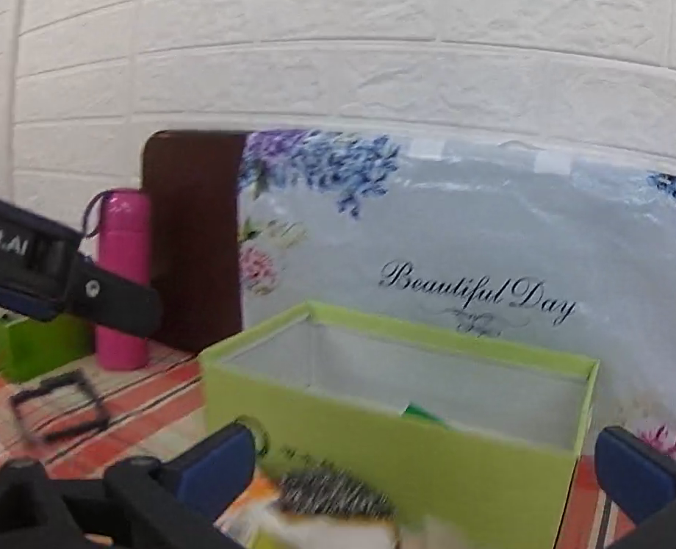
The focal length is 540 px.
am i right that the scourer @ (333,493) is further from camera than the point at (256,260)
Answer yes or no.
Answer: no
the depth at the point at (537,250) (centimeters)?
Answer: 42.1 centimeters
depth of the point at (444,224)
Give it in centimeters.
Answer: 45.4 centimeters
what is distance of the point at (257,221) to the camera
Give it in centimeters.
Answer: 53.9 centimeters
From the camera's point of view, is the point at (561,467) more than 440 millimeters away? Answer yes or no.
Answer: no
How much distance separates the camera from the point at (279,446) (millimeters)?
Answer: 383 millimeters
